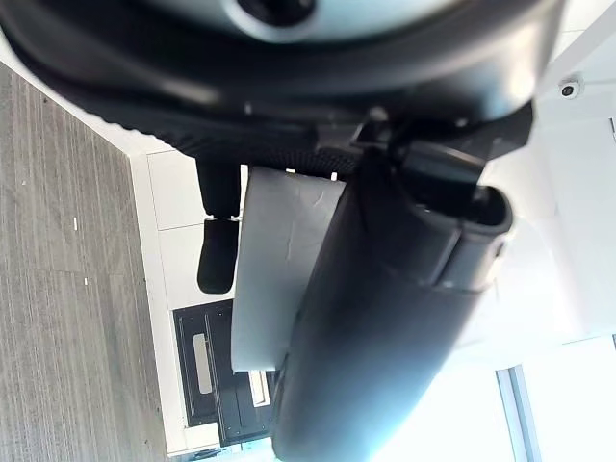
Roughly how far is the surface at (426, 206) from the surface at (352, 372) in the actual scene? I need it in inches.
1.6
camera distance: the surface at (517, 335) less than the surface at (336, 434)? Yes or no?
no
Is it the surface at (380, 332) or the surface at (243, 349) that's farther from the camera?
surface at (243, 349)
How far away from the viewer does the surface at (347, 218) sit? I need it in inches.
2.4
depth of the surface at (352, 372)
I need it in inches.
2.6
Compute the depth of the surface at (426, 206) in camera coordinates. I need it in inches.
2.1
